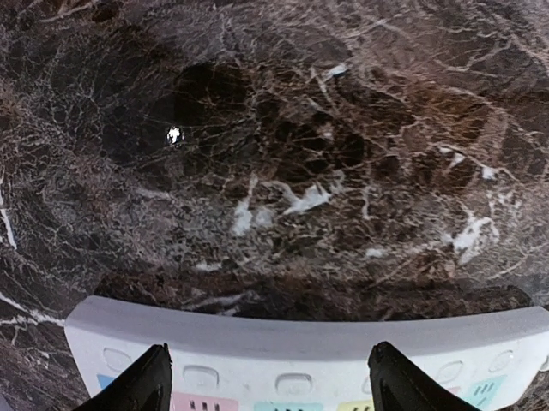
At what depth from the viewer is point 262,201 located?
0.125 meters

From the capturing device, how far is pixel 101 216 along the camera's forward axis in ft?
0.421

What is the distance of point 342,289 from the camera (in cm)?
13.6

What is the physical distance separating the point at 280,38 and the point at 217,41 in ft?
0.085

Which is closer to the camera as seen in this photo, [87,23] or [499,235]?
[87,23]

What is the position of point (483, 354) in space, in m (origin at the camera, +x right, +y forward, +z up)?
(0.116, 0.115, -0.079)

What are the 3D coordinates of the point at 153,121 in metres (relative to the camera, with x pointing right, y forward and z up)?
(-0.049, 0.116, 0.037)

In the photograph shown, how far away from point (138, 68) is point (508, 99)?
0.590 ft

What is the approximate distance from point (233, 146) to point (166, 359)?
0.283 feet

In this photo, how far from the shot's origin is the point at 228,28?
0.106 metres

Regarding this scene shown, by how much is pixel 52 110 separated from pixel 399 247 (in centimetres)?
18.3

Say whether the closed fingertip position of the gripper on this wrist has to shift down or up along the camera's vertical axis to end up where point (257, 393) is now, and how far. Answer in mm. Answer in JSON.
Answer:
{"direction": "down", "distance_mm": 33}

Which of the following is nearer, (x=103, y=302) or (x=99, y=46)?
(x=99, y=46)

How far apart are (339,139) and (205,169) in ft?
0.188

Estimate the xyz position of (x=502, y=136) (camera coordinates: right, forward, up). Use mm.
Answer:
(120, 114, 36)

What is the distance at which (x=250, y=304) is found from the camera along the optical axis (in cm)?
13.9

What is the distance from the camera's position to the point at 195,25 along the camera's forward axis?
0.105 m

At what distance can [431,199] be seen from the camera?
0.406ft

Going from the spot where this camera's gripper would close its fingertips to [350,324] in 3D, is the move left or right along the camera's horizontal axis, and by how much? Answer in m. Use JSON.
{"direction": "right", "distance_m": 0.039}

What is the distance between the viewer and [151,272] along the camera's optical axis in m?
0.135

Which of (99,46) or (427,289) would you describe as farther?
(427,289)

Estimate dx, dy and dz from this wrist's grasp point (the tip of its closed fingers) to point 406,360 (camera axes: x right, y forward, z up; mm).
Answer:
(40, -18, 7)

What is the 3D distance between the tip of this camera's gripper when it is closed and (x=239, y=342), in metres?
0.030

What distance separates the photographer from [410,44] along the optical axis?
10.5 centimetres

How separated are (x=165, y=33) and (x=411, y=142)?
0.383 ft
